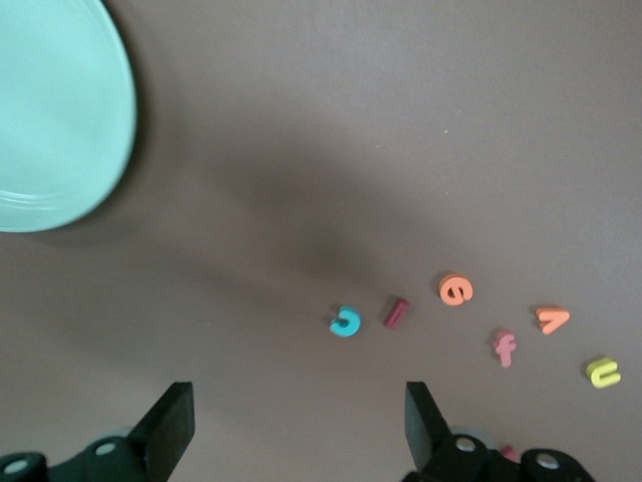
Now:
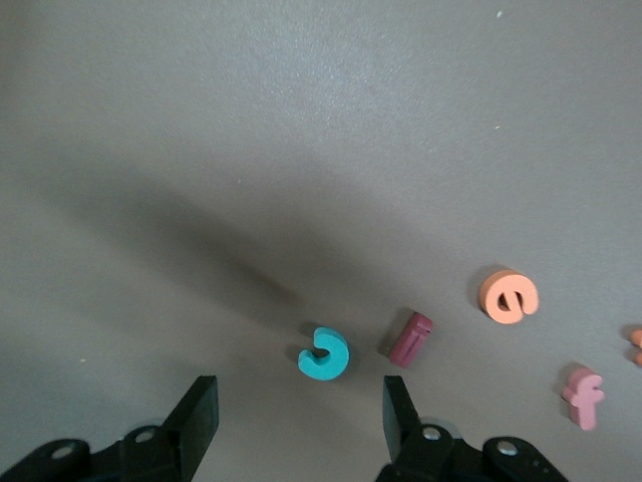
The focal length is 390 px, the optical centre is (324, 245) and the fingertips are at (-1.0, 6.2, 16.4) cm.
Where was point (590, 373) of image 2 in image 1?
[507, 333]
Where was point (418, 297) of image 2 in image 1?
[401, 289]
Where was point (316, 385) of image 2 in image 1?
[339, 339]
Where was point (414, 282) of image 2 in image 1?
[398, 280]
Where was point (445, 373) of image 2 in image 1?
[418, 333]
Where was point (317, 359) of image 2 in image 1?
[341, 325]
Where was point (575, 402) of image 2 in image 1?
[498, 350]
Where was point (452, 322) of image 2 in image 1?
[421, 304]
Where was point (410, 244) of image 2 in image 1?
[396, 259]
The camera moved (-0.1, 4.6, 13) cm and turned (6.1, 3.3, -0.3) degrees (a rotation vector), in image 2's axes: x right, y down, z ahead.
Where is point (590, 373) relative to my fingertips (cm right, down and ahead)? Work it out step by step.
Match in image 1: (507, 333)
Lens distortion: small
Without the rotation = (507, 333) rotated by (-6.1, -3.3, 0.3) degrees = (485, 376)
Disparity in x = 485 - 590 = -105 px
Pixels from centre = 485 - 324 = 161 px
Depth = (focal length · move right - pixels from centre · move ahead) / disparity = (390 · (-0.1) - 161 · 13) / (-105) = (-39 - 2093) / (-105) = -2132 / (-105) = 20.3 cm
Right of the camera ≈ 14.0 cm
Down from the camera ≈ 6.7 cm
From the fingertips = (right, down, depth) - fingertips = (14.0, 6.7, 20.3) - (-1.0, 6.2, 16.4) = (15.0, 0.5, 3.9) cm
Between the fingers? no
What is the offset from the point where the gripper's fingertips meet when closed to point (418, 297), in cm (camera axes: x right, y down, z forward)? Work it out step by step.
Match in image 1: (401, 289)
Lens distortion: small
Without the rotation = (401, 289) rotated by (-6.1, -3.3, 0.3) degrees = (379, 331)
Disparity in x = 379 - 418 = -39 px
Pixels from centre = 379 - 324 = 55 px
Depth = (focal length · move right - pixels from centre · move ahead) / disparity = (390 · (-0.1) - 55 · 13) / (-39) = (-39 - 715) / (-39) = -754 / (-39) = 19.3 cm
Right of the camera = (x - centre x) · depth / focal length = (418 - 324) · 19.3 / 390 = 4.7 cm
Down from the camera = (y - centre y) · depth / focal length = (297 - 245) · 19.3 / 390 = 2.6 cm
From the fingertips = (right, down, depth) - fingertips = (4.7, 2.6, 19.3) - (-1.0, 6.2, 16.4) = (5.7, -3.6, 2.9) cm
Between the fingers? no
